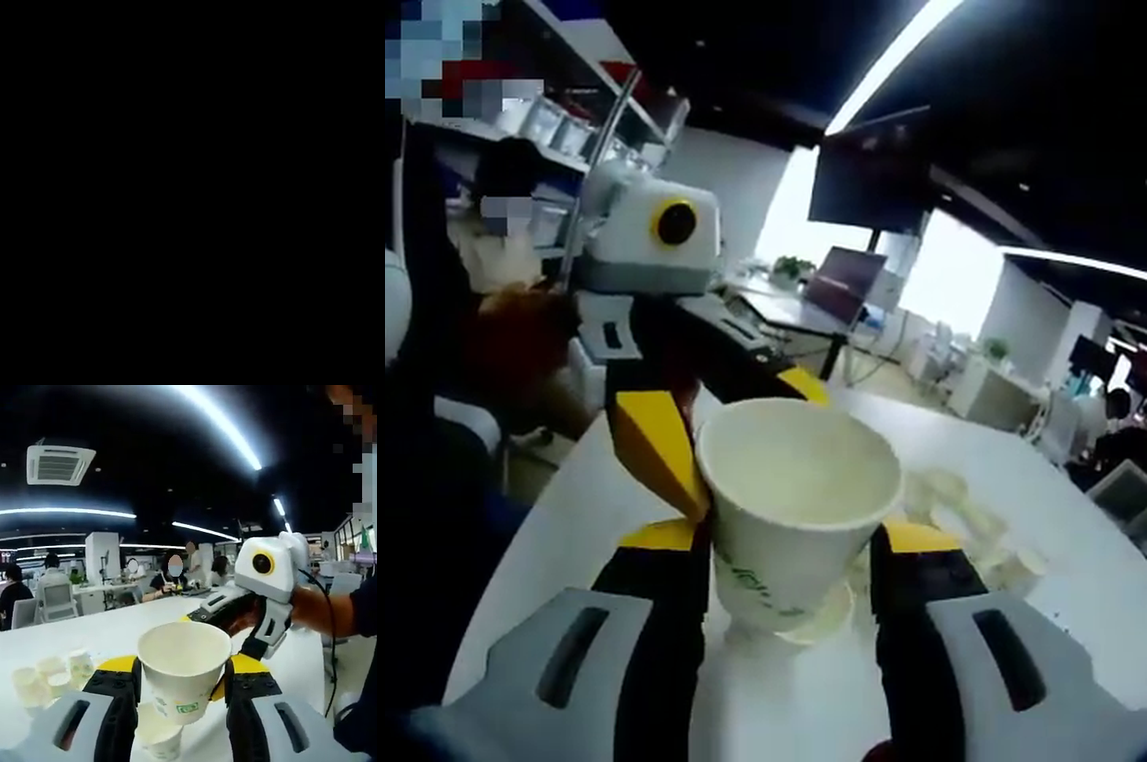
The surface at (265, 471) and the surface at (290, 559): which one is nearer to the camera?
The surface at (290, 559) is closest.
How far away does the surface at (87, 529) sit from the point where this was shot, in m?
I'd say 4.39 metres.
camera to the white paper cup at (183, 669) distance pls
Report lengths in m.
Looks like 0.13 metres.
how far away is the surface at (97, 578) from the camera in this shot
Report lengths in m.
4.16 metres from the camera.
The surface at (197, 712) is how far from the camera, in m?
The depth is 0.10 metres.
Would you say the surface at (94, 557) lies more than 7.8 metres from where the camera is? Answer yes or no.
No
